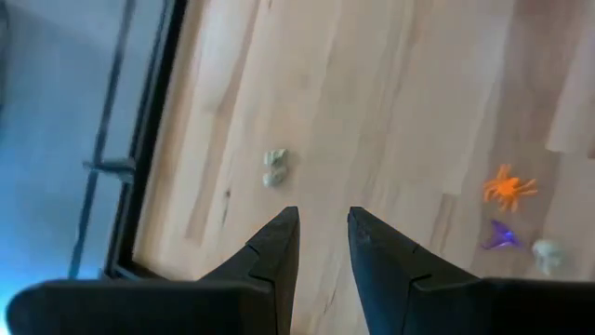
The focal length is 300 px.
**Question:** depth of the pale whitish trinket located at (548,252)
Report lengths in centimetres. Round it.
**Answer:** 21 cm

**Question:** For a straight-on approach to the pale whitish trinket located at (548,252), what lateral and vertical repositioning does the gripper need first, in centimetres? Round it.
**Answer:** 16 cm to the right / 7 cm down

